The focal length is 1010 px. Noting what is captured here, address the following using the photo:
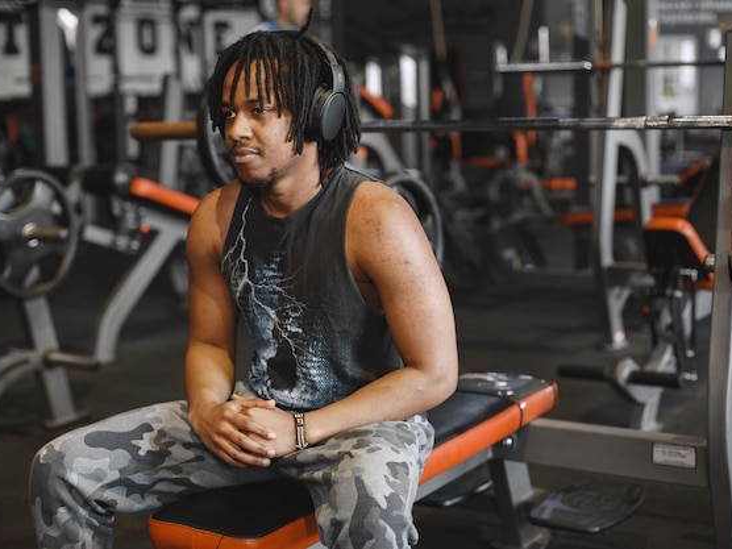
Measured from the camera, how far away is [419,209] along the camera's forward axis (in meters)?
2.29

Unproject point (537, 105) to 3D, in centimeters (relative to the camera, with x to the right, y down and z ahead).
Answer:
(141, -138, 826)

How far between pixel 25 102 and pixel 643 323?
20.7 ft

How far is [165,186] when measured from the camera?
4.11 m

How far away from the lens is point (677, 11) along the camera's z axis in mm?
8639

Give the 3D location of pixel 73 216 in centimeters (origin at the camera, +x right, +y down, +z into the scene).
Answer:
(-87, -17, 301)

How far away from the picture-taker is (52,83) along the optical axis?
16.9ft

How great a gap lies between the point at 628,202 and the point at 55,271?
3031 mm

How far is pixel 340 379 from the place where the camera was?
146cm

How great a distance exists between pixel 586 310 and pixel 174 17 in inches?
138

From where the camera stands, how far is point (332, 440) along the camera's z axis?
1.36m

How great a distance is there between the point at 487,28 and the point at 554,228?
318cm

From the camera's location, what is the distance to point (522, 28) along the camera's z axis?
9.22 meters

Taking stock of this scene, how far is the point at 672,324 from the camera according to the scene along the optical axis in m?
2.63

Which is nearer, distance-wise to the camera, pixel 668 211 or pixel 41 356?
pixel 41 356

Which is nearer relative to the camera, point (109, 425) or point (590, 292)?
point (109, 425)

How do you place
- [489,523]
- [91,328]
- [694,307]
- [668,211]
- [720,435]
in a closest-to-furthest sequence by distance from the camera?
1. [720,435]
2. [489,523]
3. [694,307]
4. [668,211]
5. [91,328]

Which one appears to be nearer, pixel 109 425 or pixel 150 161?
pixel 109 425

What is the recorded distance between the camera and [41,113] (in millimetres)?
5230

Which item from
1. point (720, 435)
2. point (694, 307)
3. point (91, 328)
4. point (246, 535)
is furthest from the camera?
point (91, 328)

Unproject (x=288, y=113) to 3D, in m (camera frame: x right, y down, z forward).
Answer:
(-0.11, -0.23, 1.42)

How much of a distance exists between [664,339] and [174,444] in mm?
1831

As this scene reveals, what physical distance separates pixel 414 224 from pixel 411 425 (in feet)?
0.94
